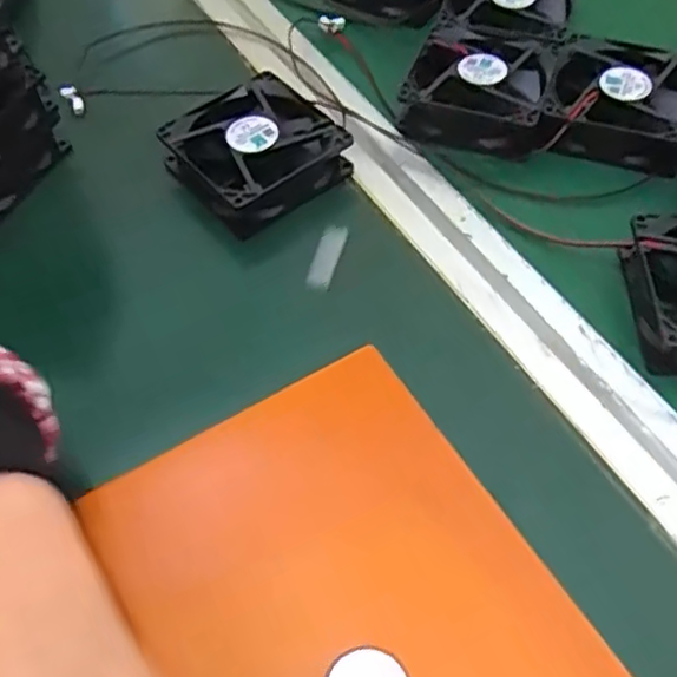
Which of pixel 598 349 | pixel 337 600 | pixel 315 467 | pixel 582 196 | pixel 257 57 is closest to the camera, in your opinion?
pixel 337 600

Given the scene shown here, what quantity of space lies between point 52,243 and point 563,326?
28.8cm

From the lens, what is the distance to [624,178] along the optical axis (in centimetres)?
41.7

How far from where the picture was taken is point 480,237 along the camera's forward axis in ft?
1.30

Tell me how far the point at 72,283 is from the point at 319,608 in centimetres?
26.8

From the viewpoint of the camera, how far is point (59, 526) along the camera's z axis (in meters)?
0.20

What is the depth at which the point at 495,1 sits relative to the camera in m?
0.48

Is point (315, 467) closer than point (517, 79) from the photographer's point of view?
Yes

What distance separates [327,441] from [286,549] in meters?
0.05

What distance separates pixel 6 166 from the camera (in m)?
0.40

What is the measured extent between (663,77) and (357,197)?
0.19 meters

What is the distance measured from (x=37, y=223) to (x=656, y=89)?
1.189 ft

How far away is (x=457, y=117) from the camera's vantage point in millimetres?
428

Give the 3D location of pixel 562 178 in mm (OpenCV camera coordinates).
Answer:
(126, -90, 425)

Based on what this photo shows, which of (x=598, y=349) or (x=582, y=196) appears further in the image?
(x=582, y=196)

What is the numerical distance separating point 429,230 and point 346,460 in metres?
0.15

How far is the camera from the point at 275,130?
16.16 inches

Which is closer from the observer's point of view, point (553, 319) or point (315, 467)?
point (315, 467)

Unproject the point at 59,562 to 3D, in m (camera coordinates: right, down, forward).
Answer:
(-0.072, 0.058, 0.191)

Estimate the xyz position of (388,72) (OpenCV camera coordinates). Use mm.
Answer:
(34, -180, 511)

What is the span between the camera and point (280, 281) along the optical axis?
43.8 cm

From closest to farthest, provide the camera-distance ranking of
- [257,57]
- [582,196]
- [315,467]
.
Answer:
[315,467] < [582,196] < [257,57]

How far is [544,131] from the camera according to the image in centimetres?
42.8
